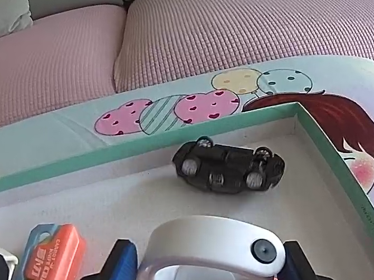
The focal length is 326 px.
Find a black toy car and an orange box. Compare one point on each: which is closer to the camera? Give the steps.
Black toy car: at (228, 167), depth ≈ 21.3 cm
Orange box: at (51, 265), depth ≈ 17.9 cm
Compare the depths: 17.9 < 21.3
Closer: orange box
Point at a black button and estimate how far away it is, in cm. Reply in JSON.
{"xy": [263, 251], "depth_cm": 10.3}
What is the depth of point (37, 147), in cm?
30.8
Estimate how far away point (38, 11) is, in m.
0.738
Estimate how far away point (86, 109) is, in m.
0.347
